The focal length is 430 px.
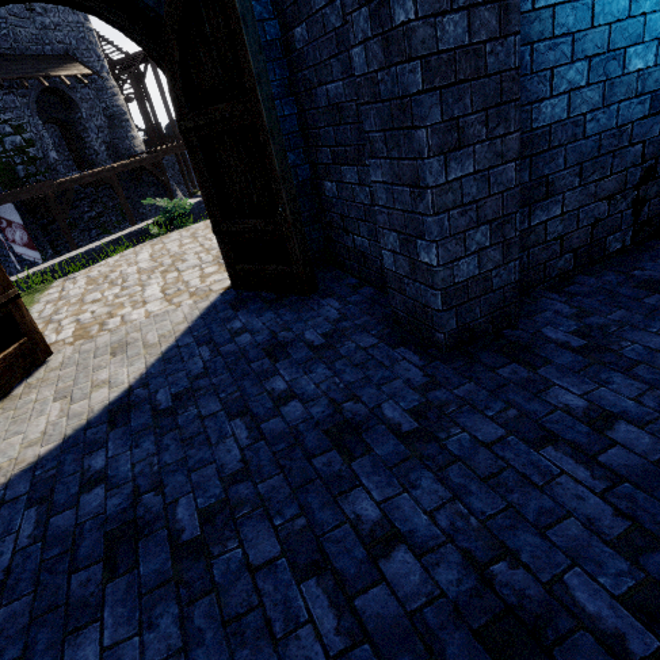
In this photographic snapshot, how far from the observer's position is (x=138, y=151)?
2670 centimetres

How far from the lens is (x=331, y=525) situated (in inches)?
91.5

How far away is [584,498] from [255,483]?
181cm

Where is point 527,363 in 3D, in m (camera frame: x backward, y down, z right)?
(-3.23, 0.25, 1.43)

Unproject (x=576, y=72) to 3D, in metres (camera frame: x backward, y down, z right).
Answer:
(-3.50, -1.98, 1.89)

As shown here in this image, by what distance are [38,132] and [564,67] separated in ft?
84.4

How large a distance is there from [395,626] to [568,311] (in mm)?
2954

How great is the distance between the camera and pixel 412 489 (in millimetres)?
2431

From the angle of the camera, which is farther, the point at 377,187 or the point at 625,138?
the point at 625,138

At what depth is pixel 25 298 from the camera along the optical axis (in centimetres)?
811

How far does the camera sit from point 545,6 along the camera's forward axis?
3.18m

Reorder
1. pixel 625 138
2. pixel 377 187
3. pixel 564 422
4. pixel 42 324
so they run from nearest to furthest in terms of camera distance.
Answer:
pixel 564 422, pixel 377 187, pixel 625 138, pixel 42 324

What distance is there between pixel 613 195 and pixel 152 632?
4.86 m

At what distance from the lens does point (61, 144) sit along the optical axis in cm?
2728

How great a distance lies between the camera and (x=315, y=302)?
196 inches

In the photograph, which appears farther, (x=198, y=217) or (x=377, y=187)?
(x=198, y=217)

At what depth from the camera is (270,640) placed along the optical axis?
6.10 feet

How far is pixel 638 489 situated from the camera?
218cm

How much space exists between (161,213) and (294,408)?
1041cm

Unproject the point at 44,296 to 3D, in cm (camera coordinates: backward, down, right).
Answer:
(-796, -63, -542)

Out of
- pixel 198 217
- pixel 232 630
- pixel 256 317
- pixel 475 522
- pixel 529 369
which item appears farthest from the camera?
pixel 198 217

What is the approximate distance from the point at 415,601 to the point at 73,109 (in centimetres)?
2960

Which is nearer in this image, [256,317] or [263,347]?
[263,347]
